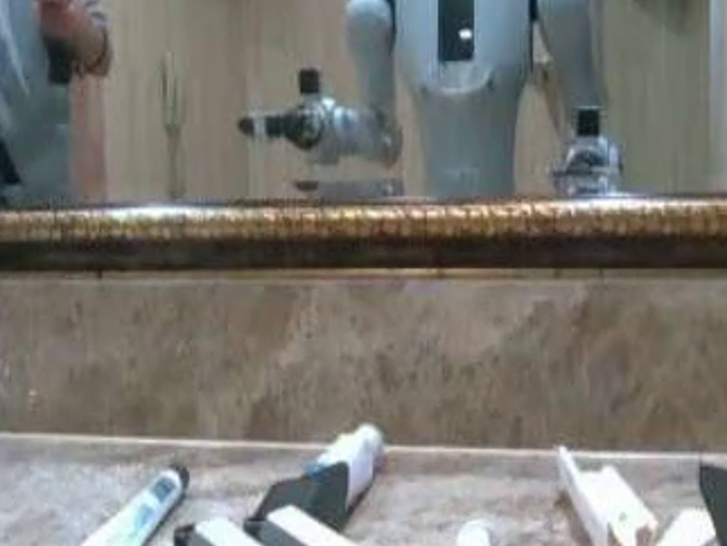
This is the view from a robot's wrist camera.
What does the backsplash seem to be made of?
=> Brown marble or similar stone.
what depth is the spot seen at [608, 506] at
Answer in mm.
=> 522 mm
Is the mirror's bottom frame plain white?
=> No, it's gold and dark brown.
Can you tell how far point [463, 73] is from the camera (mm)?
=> 1452 mm
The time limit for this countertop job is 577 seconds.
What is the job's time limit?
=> 577 seconds.
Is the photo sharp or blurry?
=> Rather blurry and low resolution.
